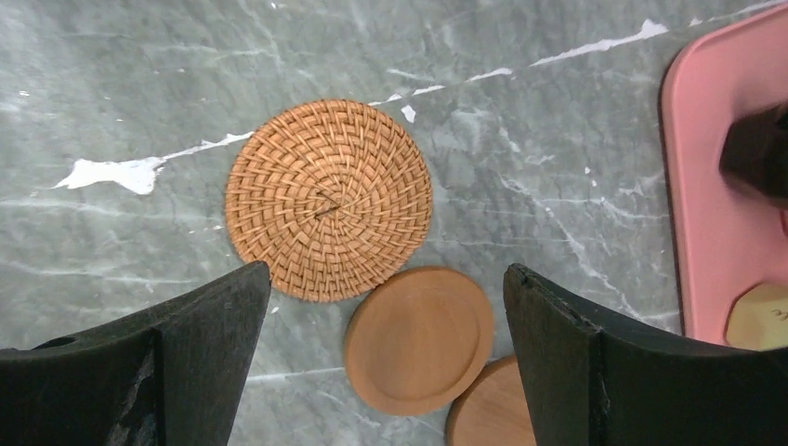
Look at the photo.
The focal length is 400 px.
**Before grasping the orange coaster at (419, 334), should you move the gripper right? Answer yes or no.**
Yes

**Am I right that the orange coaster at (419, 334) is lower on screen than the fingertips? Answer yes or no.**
Yes

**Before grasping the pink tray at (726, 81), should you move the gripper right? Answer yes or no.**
Yes

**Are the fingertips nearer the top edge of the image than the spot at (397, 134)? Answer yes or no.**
No

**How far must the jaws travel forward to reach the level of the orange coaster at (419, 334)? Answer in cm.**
1.5 cm

